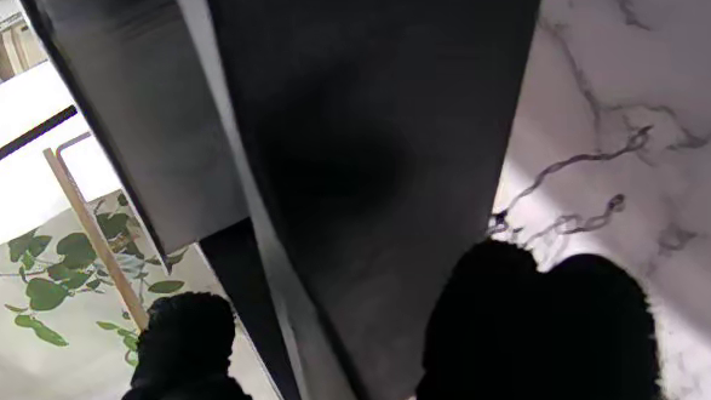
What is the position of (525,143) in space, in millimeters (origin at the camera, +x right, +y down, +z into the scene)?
(68, -22, 304)

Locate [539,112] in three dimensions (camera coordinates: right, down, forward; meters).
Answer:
(0.070, -0.033, 0.289)

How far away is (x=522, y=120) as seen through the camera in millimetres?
299

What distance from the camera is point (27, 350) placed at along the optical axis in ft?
3.136

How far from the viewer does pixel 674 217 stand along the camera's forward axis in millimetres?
254

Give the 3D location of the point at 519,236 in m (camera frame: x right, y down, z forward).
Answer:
(0.075, 0.019, 0.335)

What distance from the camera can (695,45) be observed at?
22.3 cm

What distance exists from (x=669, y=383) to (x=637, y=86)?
128mm

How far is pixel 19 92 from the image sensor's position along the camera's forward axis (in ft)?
4.787

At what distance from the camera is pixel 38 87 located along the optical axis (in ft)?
4.834

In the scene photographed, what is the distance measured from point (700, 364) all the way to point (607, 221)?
0.064 m

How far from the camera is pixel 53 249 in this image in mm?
1066

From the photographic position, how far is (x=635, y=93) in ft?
0.809

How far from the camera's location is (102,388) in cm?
93.2
